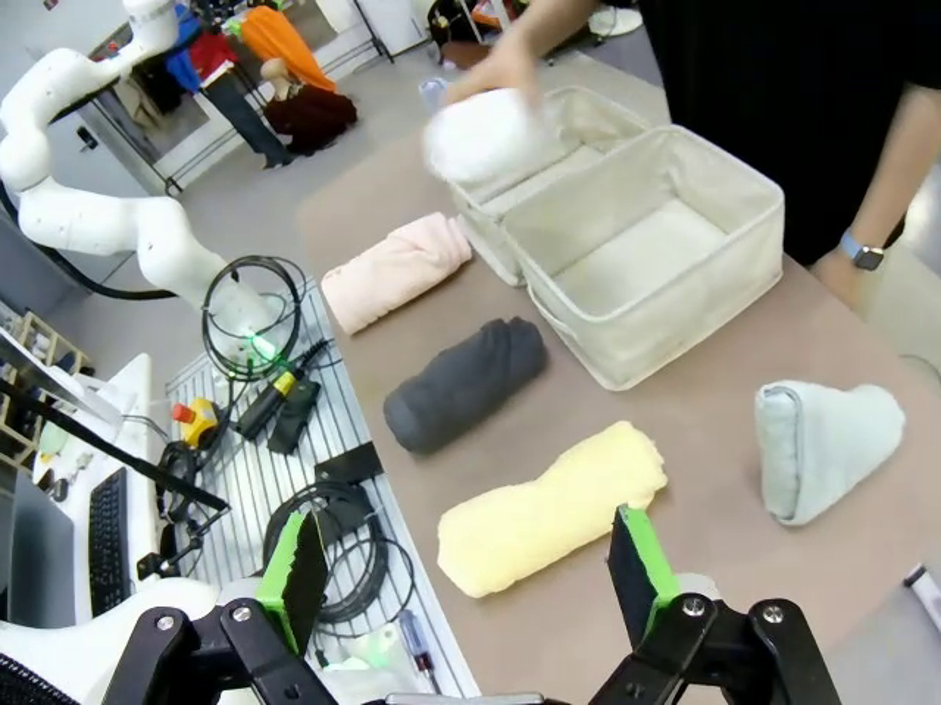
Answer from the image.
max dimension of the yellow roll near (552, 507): 0.242 m
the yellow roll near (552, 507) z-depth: 0.489 m
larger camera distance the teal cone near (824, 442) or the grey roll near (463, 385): The grey roll
